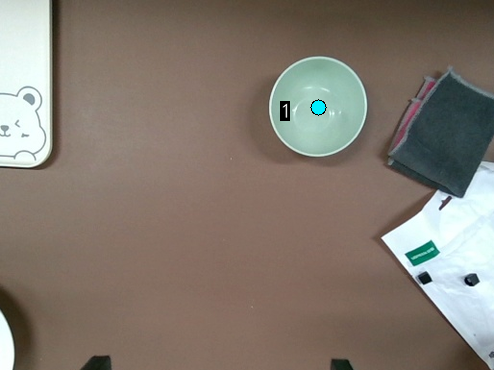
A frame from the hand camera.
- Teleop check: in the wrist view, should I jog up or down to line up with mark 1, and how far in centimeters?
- 18.8 cm up
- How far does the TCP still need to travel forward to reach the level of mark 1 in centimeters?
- ~35.8 cm
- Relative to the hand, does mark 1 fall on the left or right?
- right
